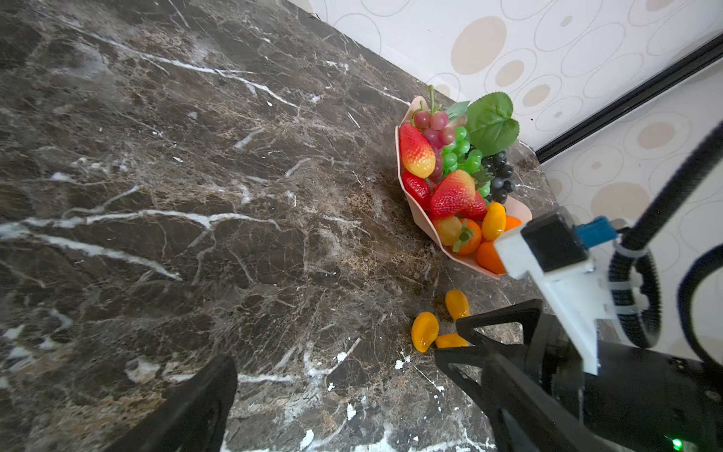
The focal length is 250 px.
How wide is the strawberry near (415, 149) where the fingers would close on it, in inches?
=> 1.3
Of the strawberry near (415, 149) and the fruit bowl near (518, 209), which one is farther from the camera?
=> fruit bowl
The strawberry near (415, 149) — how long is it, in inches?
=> 2.2
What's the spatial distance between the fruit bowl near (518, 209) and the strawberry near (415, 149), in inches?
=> 8.8
